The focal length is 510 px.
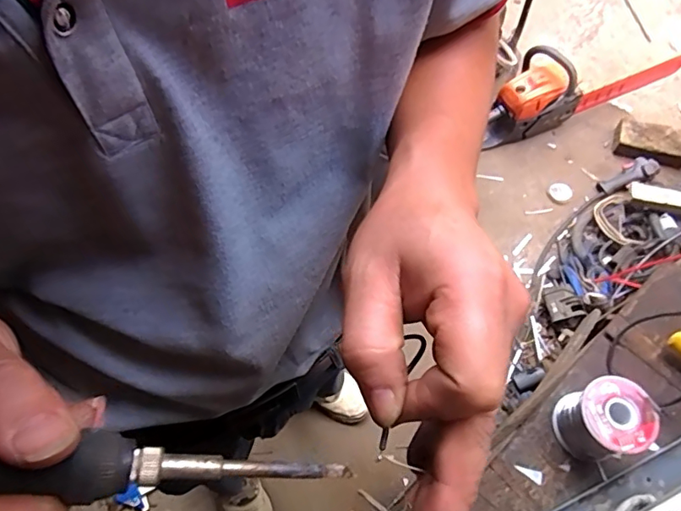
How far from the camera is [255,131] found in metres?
0.249

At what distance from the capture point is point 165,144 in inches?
9.03

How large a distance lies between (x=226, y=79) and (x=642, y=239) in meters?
1.296

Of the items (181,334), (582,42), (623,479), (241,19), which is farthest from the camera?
(582,42)

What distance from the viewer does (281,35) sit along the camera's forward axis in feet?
0.723

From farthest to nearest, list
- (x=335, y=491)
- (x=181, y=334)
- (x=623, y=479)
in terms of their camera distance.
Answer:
(x=335, y=491) → (x=623, y=479) → (x=181, y=334)

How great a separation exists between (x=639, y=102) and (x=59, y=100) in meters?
1.780

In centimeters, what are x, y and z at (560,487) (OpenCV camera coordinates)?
(18.9, 19.9, 44.0)

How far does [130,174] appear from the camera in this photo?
234 mm

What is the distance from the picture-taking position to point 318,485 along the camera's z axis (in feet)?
3.561

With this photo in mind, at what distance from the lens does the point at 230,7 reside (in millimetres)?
202

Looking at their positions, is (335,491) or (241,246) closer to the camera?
(241,246)

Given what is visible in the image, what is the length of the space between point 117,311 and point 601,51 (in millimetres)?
1876

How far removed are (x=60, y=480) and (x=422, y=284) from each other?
0.437ft

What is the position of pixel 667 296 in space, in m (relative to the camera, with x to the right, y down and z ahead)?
(0.318, 0.040, 0.499)

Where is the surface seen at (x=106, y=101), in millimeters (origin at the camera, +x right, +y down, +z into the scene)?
(-91, -60, 200)

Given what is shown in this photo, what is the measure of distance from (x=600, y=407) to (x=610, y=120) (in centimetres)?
127.1

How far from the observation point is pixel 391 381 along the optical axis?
19.0cm

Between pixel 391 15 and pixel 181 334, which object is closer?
pixel 391 15

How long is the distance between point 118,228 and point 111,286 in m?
0.052

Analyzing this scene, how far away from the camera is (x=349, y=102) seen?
27.0cm

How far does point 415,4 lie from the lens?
242mm

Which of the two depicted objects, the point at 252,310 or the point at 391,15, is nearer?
the point at 391,15
